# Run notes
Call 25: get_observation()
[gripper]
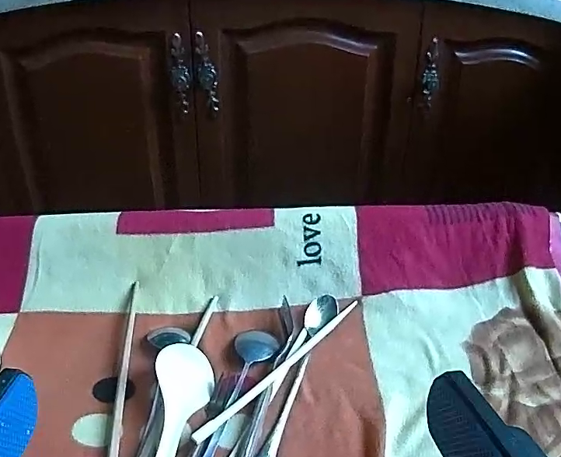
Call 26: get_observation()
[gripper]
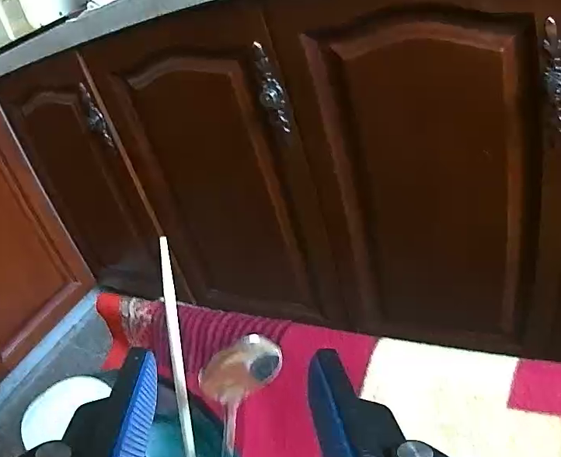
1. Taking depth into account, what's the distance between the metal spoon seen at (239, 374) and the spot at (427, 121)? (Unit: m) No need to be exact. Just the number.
0.54
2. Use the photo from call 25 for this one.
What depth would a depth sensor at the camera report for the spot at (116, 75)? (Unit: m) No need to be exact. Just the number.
0.77
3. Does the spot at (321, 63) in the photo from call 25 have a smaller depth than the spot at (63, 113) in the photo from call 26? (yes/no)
yes
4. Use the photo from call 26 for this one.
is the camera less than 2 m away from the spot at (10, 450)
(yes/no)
yes
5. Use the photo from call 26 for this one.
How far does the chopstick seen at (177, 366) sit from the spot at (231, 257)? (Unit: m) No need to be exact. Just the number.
0.78
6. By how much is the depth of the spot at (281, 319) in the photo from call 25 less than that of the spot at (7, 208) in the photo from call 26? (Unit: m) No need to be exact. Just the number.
0.64
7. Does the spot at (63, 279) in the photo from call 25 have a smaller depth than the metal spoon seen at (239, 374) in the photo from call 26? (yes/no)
no
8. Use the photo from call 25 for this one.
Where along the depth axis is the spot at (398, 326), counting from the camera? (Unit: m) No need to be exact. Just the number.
0.44
